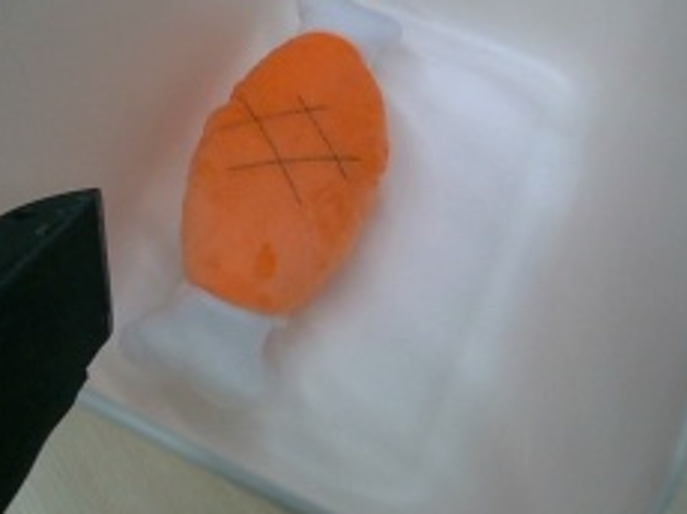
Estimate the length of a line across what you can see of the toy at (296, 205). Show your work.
Physical span ≈ 6.8 cm
Endpoints: (195, 158), (357, 234)
Apparent span = sqrt((357 - 195)^2 + (234 - 158)^2) = 179 px
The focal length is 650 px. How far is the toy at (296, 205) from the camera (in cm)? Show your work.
Distance from the camera = focal length * physical span / apparent span = 650 * 6.8 / 179 = 24.7 cm
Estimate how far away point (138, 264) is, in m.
0.269
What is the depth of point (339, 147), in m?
0.253
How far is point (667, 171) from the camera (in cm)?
21.8
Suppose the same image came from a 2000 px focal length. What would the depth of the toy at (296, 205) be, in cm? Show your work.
Distance from the camera = focal length * physical span / apparent span = 2000 * 6.8 / 179 = 76.0 cm
